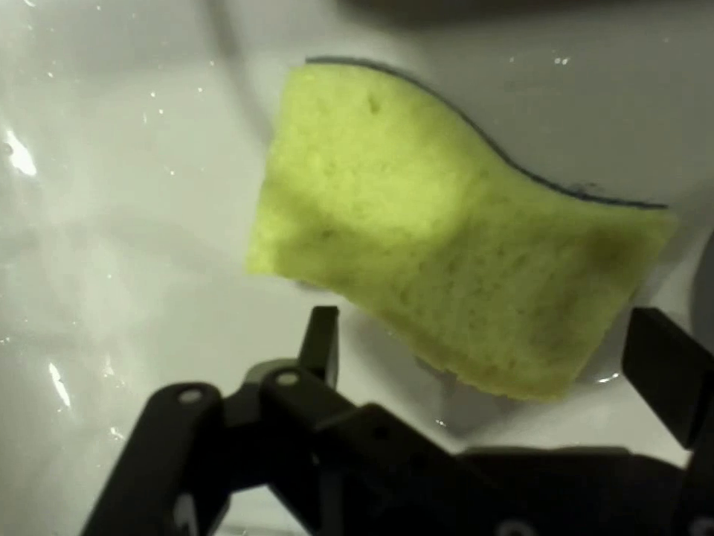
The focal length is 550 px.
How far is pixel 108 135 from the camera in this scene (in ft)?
0.668

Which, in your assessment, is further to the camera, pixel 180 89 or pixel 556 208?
pixel 180 89

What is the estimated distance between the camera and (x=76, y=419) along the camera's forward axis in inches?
10.15

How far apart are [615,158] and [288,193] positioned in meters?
0.102

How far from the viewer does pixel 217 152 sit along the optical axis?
0.632 ft

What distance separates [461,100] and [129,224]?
0.136 meters

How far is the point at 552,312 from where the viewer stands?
0.175m

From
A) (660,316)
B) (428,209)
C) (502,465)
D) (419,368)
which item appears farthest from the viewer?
(419,368)

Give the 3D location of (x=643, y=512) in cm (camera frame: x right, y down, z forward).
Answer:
(4.3, 3.7, 8.1)

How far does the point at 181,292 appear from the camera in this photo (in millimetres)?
222

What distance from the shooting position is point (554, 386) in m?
0.183

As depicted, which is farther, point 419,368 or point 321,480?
point 419,368

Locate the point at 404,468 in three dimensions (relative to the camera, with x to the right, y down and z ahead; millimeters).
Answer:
(7, 31, 83)

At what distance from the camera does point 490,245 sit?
0.174 metres

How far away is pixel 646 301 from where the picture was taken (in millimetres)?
166

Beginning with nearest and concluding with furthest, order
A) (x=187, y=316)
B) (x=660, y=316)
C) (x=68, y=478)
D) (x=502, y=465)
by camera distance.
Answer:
(x=502, y=465)
(x=660, y=316)
(x=187, y=316)
(x=68, y=478)

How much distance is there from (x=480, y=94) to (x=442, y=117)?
0.013 m

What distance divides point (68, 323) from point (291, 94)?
5.91 inches

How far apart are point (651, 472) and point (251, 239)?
14.2 centimetres

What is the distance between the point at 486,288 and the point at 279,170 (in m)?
0.079

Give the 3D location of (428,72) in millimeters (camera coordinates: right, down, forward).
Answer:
(21, -58, 161)

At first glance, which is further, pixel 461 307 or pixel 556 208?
pixel 461 307

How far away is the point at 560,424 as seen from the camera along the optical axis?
19.2 centimetres
